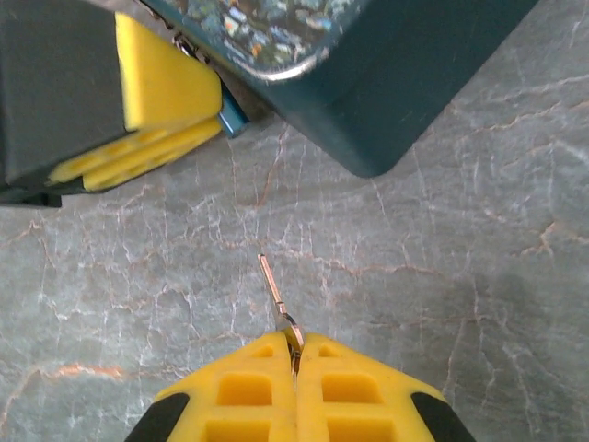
[request] Let me know the depth of the padlock at pixel 232,116. Give it in mm.
[reply] I'd estimate 137 mm.
[request] Would you say the point at 241,48 sits under 200 mm away from the camera?
[reply] yes
[request] Is the blue-and-yellow printed tin at pixel 386,83 nearer to the camera than the point at 469,326, or the other way round?
[reply] It looks like the blue-and-yellow printed tin at pixel 386,83 is nearer.
